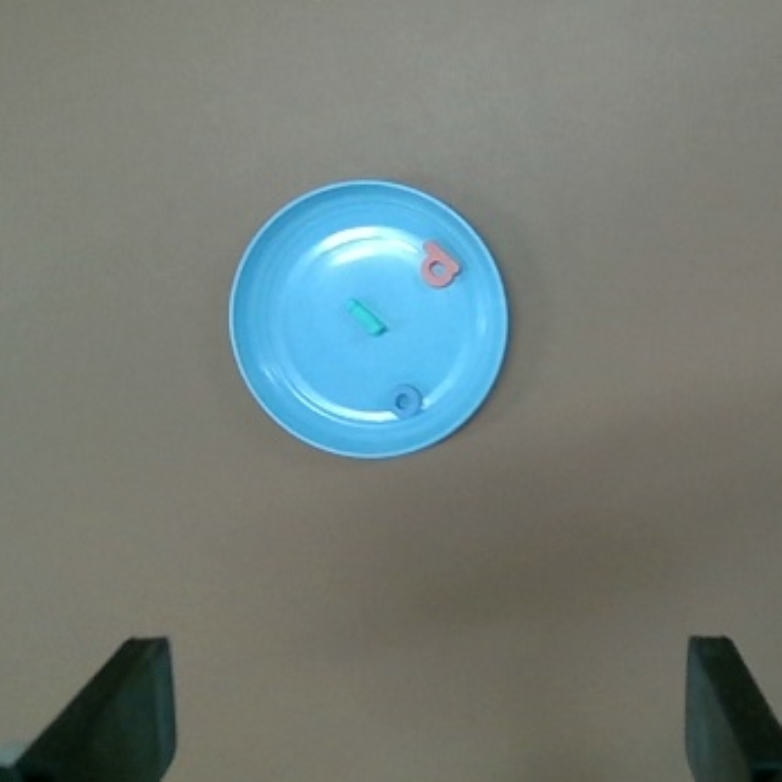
Does the blue plate located at x=369, y=293 fit in 0.41 m of space side to side? Yes or no? -> yes
How far off is the blue plate located at x=369, y=293 from whoever took this picture in meters? A rough figure will do. Answer in a sentence. -> The camera's distance to the blue plate located at x=369, y=293 comes out to 0.63 m.
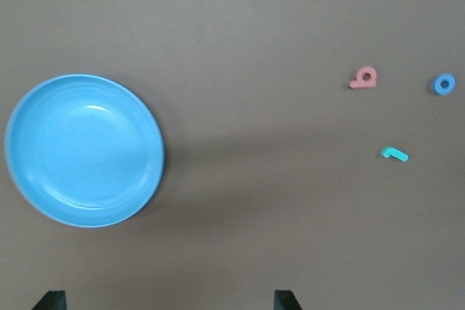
How far off is the blue plate located at x=84, y=149 from whoever took this picture in meters? A rough figure will do. Answer in a sentence. -> The camera's distance to the blue plate located at x=84, y=149 comes out to 0.46 m.
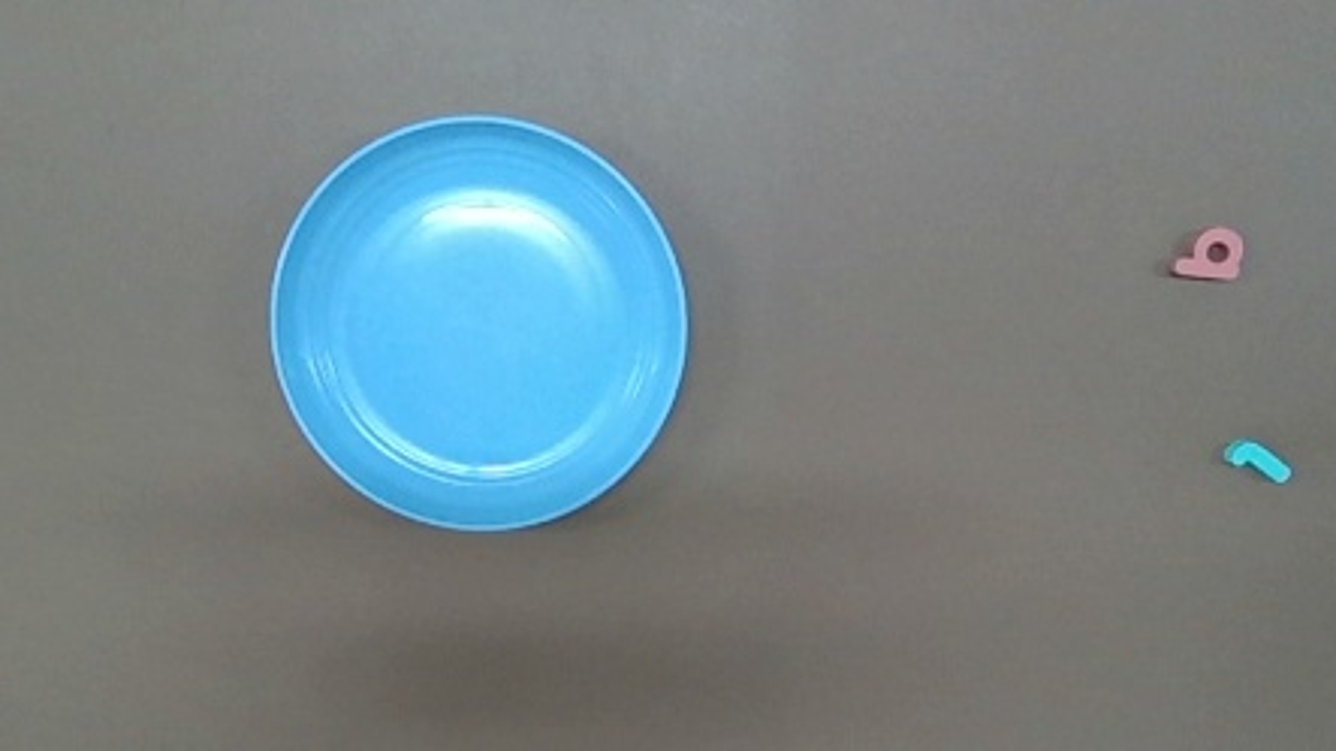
How far off is the blue plate located at x=478, y=318 from whoever took this picture in meters? A rough figure will do. Answer in a sentence. -> The camera's distance to the blue plate located at x=478, y=318 comes out to 0.57 m.
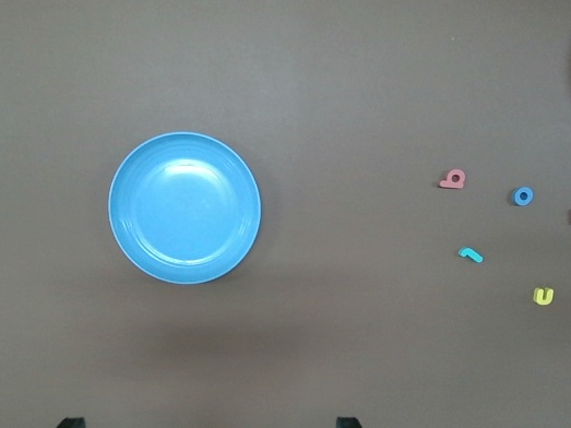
How far off is the blue plate located at x=183, y=191 from whoever took this picture in meters? A rough figure will do. Answer in a sentence. -> The camera's distance to the blue plate located at x=183, y=191 comes out to 0.56 m.
